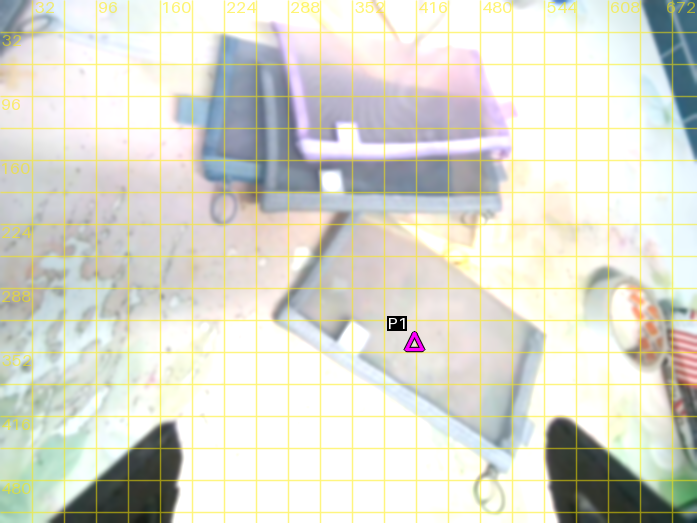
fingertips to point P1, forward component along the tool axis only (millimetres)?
171 millimeters
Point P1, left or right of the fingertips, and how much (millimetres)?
42 millimeters to the right
